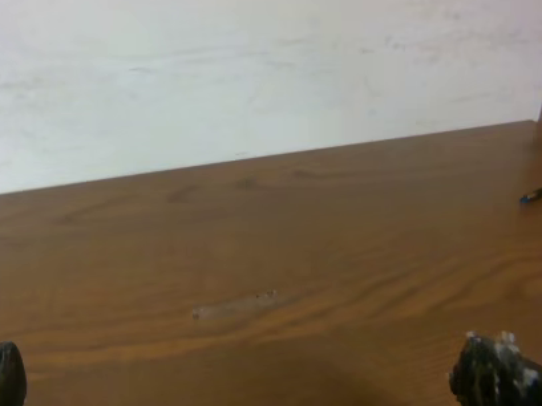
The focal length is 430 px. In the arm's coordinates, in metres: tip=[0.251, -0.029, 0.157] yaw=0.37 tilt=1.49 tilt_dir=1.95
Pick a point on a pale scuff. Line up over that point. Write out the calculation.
Pale scuff: at (235, 307)
Where the gripper would land: below the image
Offset right in the image ≈ -0.016 m
Offset up in the image ≈ 0.215 m
Image right, in the arm's axes = (cos(yaw), sin(yaw)) = (cos(0.37), sin(0.37)) = (0.932, 0.362)
Image up, in the arm's axes = (-sin(yaw), cos(yaw)) = (-0.362, 0.932)
Move = offset right × image right + offset up × image up = -0.016 × (0.932, 0.362) + 0.215 × (-0.362, 0.932) = (-0.093, 0.195) m
Goal = tip + move = (0.251, -0.029) + (-0.093, 0.195) = (0.158, 0.166) m
Distance to move = √((-0.093)² + 0.195²) = 0.216 m
Lined up already (within 0.02 m)? 0.216 ≥ 0.02, so no
